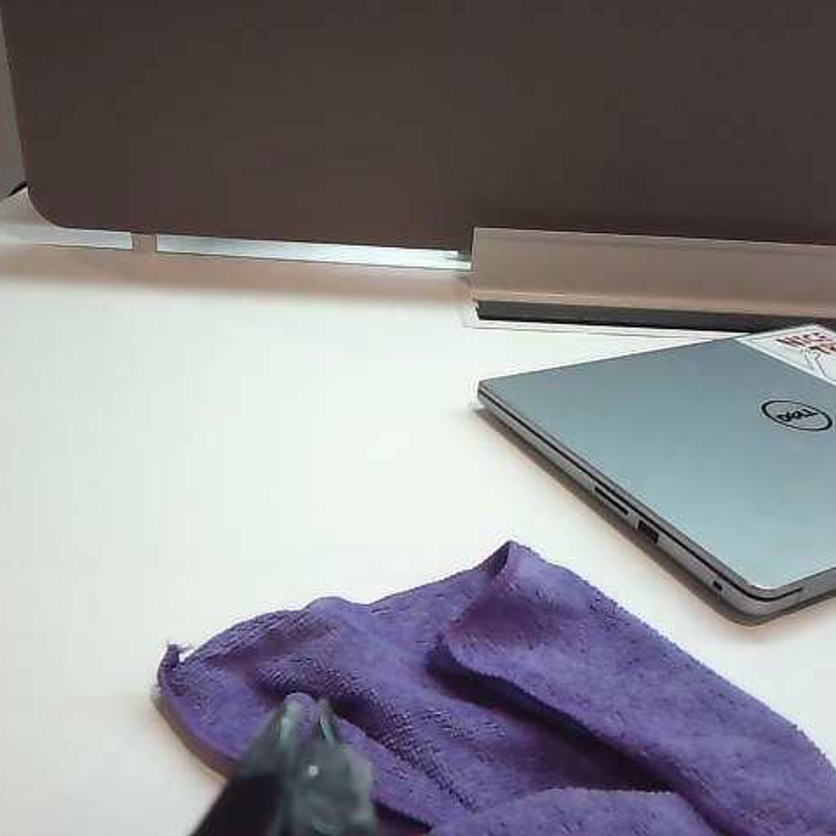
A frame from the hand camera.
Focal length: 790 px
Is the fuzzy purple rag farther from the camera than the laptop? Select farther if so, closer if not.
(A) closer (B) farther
A
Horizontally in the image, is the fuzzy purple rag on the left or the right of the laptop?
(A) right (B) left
B
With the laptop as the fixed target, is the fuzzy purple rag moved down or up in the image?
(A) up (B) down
A
